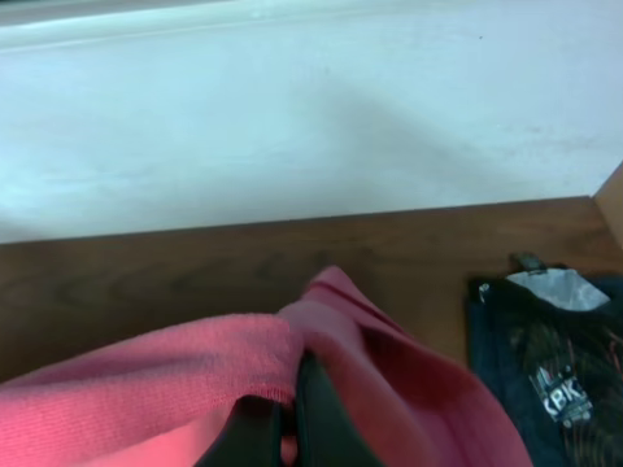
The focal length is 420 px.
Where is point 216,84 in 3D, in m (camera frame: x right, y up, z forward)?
(-0.115, 0.178, 0.497)

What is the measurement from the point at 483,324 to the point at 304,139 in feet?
1.139

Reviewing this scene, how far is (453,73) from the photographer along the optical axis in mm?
515

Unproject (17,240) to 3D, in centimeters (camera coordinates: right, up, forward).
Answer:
(-52.5, -1.3, 71.6)

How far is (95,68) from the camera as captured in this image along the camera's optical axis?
46.3cm

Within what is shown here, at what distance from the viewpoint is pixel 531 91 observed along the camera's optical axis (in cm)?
54.8

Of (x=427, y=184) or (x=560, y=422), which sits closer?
(x=560, y=422)

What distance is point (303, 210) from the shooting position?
2.330 ft

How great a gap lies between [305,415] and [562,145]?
2.273 ft

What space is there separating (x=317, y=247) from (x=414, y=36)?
34.4 cm

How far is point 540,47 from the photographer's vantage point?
19.55 inches

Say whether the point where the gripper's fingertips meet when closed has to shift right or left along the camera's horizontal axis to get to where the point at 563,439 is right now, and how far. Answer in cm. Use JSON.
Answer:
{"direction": "right", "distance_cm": 28.7}

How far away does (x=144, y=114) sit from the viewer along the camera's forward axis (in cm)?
52.2

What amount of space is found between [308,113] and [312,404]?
50.9 cm

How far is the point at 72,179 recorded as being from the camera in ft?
1.981

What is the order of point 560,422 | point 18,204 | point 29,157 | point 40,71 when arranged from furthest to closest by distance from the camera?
point 18,204, point 29,157, point 560,422, point 40,71

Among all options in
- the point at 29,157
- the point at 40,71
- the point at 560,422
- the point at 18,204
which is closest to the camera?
the point at 40,71

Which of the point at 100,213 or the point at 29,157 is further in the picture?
the point at 100,213

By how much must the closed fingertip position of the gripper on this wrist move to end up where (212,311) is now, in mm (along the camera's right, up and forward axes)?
(-146, -85, 540)

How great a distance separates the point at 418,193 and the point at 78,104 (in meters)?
0.512

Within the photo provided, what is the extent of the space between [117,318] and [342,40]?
508mm

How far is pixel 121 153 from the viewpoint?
0.572 m

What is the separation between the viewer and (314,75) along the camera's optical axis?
1.640 feet

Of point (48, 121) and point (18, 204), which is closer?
point (48, 121)

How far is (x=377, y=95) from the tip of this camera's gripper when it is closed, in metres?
0.491

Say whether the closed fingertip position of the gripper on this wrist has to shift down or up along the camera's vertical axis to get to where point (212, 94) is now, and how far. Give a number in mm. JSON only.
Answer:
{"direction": "up", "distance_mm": 205}

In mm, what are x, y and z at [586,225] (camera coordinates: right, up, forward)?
(440, 14, 700)
